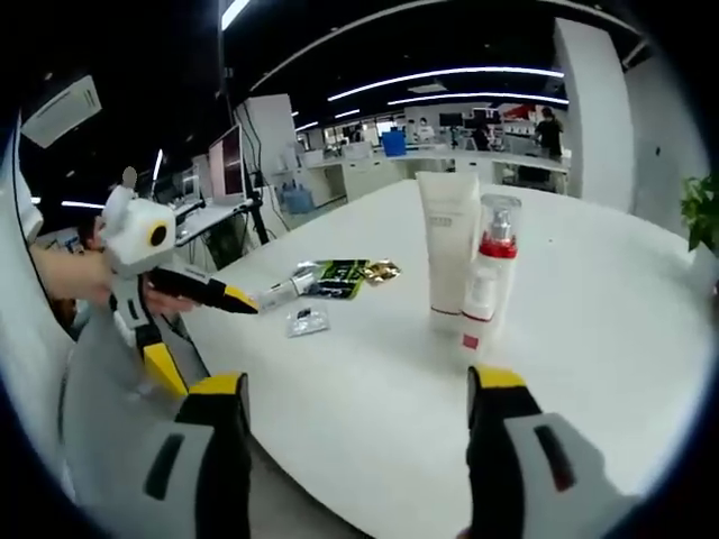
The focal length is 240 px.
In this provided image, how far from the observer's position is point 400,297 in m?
0.350

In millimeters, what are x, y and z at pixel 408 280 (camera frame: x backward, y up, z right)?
(-384, -20, 84)

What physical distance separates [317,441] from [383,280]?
0.909ft

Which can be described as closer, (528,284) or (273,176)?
(528,284)

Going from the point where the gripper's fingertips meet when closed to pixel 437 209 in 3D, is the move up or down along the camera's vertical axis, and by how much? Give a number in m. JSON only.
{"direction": "up", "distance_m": 0.111}

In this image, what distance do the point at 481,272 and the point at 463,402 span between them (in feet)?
0.422

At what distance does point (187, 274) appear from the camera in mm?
209

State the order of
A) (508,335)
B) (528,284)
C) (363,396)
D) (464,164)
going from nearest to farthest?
(363,396) < (508,335) < (528,284) < (464,164)

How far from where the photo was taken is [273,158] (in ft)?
13.075

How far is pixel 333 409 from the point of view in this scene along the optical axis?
20.8cm

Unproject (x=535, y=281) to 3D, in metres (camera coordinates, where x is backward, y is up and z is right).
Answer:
(-0.310, -0.022, 0.295)

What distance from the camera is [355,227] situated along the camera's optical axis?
0.647m

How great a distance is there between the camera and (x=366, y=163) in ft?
8.953

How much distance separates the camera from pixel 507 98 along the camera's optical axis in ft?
11.194

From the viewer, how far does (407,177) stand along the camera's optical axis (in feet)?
9.273

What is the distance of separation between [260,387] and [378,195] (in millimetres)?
845

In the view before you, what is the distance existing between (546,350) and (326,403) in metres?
0.261

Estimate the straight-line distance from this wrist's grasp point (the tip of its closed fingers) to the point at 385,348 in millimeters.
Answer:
150

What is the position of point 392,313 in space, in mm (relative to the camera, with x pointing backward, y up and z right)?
(-321, -63, 49)

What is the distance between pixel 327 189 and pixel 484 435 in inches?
160.03

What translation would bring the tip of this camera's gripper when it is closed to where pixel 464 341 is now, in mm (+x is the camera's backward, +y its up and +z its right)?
(-67, -13, 87)

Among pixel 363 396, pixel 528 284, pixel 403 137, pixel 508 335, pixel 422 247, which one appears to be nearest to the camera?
pixel 363 396

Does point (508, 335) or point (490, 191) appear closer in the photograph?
point (508, 335)

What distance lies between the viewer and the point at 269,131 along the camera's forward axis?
3.795 metres

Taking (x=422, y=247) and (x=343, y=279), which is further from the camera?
(x=422, y=247)

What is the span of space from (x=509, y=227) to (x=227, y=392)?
22.7 cm

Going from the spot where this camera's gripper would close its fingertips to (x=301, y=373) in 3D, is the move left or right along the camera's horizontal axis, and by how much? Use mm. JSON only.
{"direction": "left", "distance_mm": 77}
